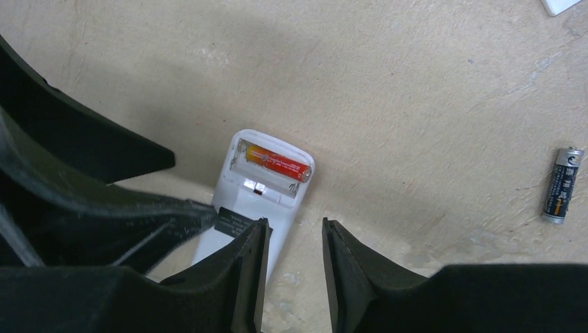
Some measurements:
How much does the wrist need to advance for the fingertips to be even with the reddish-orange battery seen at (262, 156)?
49mm
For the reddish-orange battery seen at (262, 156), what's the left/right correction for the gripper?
20mm to the left
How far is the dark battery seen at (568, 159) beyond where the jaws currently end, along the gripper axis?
30mm
